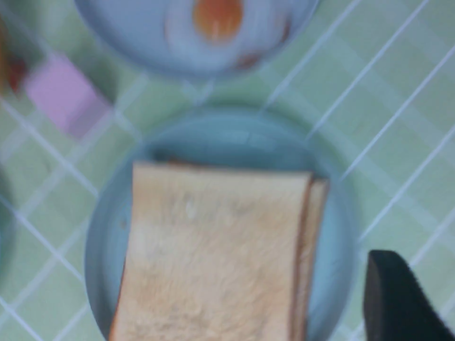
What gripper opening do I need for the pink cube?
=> Approx. 1.3 in.
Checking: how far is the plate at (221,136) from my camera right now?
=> Approx. 11.8 in.
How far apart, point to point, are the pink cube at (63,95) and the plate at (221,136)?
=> Approx. 4.0 in.
